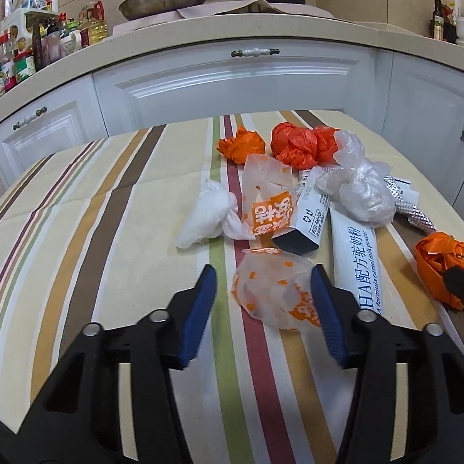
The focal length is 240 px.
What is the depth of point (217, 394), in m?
0.101
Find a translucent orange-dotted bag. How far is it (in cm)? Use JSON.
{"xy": [271, 285], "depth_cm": 13.7}
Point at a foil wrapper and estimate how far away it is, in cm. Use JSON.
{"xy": [417, 219], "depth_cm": 17.9}
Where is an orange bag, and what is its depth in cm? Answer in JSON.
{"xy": [247, 143], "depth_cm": 25.5}
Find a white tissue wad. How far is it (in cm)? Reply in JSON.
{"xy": [213, 216], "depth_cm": 17.0}
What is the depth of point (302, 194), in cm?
19.3
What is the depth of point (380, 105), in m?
0.667
